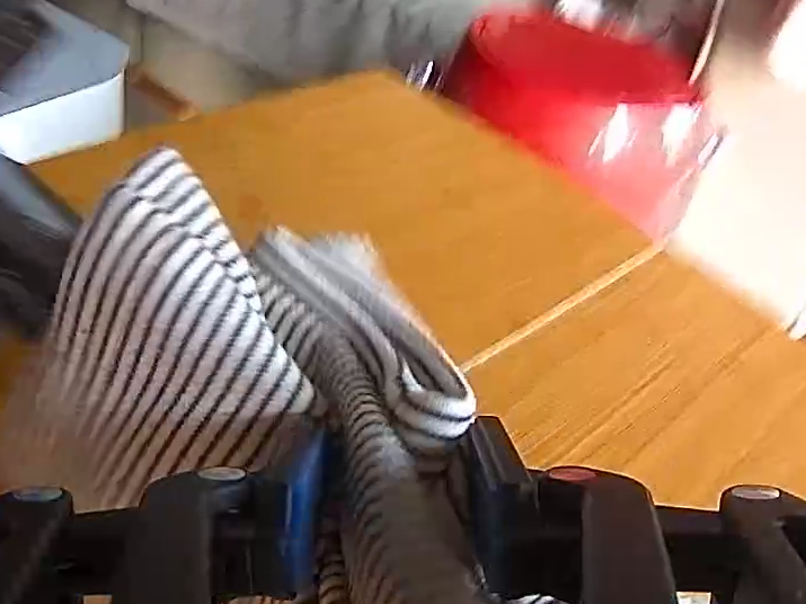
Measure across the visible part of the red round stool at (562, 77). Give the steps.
Real size ≈ 24.1 cm
Endpoints: (477, 19), (699, 171)
Size in the image = √((699 − 477)² + (171 − 19)²) = 269 px
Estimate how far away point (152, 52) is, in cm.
155.3
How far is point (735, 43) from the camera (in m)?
0.835
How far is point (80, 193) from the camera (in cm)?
46.5
